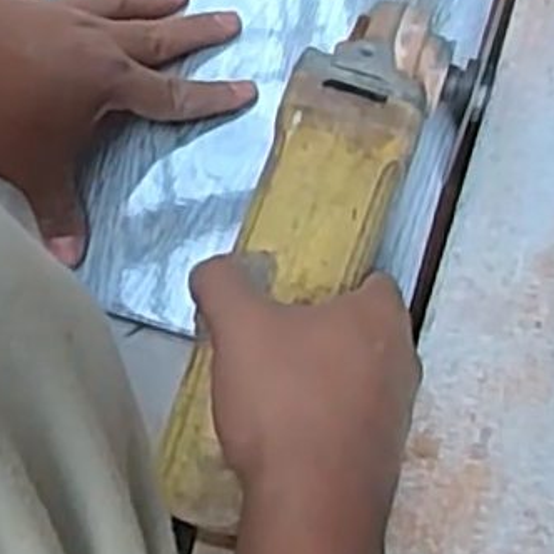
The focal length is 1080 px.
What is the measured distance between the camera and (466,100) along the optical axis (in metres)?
0.528

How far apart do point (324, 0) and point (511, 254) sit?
0.567ft

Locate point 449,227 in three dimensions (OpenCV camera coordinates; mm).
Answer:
(89, -26, 552)

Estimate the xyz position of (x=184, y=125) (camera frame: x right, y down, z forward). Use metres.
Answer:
(-0.049, -0.080, 0.563)

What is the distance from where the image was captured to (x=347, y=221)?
0.471m

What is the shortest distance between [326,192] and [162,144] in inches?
4.93

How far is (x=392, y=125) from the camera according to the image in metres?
0.482

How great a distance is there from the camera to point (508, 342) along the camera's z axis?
1.749ft

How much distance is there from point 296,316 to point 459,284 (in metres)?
0.141

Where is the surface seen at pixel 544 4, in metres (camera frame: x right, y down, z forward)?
(0.148, -0.150, 0.577)

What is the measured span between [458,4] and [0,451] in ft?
1.526

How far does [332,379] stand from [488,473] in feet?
0.485

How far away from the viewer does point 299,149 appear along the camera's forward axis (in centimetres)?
48.2

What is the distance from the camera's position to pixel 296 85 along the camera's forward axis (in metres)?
0.488

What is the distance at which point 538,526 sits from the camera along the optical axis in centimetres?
51.0

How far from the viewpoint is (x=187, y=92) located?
544 millimetres

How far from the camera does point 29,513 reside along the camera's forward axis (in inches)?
6.83

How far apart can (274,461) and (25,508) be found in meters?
0.218
